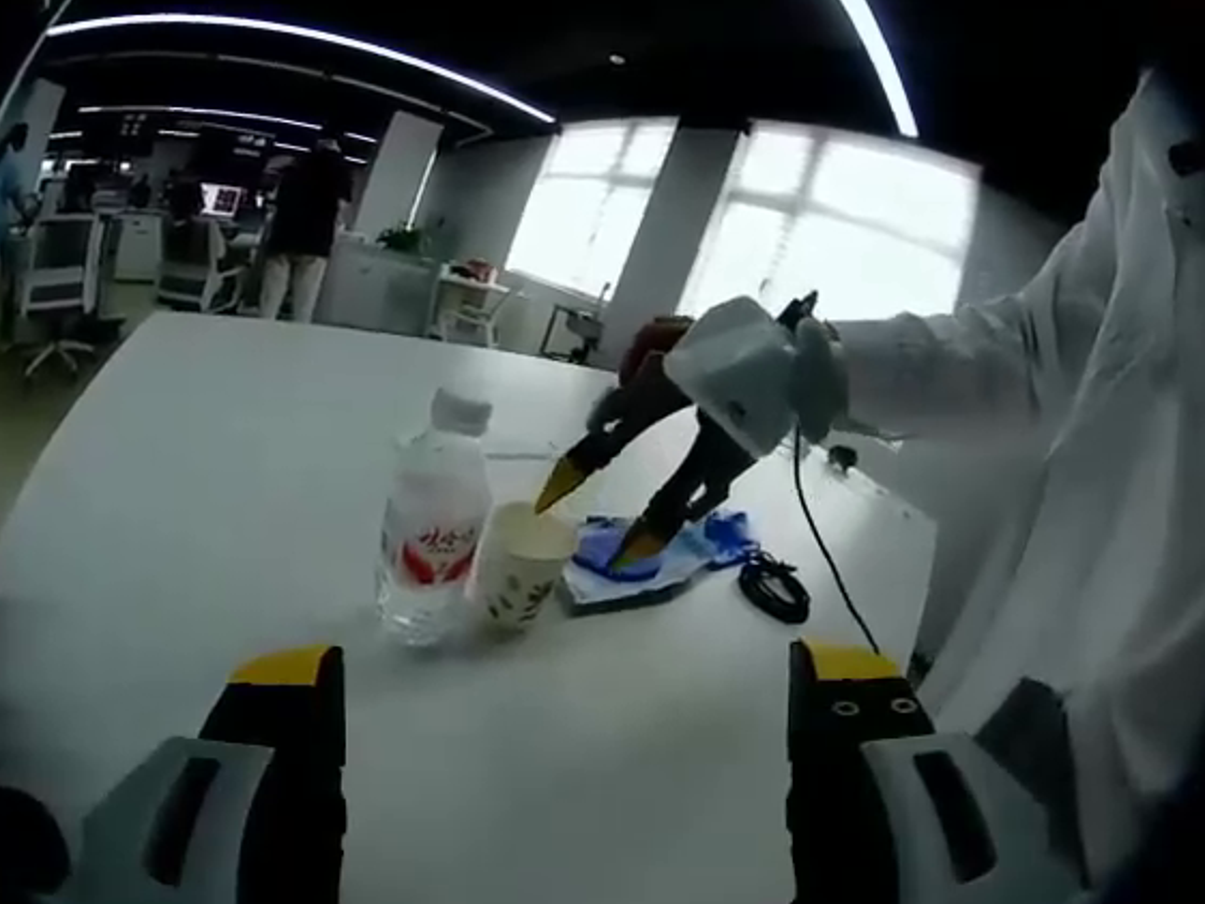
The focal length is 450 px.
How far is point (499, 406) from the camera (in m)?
0.801
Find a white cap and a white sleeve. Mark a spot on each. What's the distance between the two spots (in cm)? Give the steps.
White cap: pixel (458, 413), depth ≈ 22.8 cm
White sleeve: pixel (922, 389), depth ≈ 22.7 cm
Difference in the image plane ≈ 28.9 cm
Depth difference = 22.8 − 22.7 = 0.1 cm
Straight-line distance = √(difference in the image plane² + depth difference²) = √(28.9² + 0.1²) = 28.9 cm
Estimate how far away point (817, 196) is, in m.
2.227
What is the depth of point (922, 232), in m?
1.741
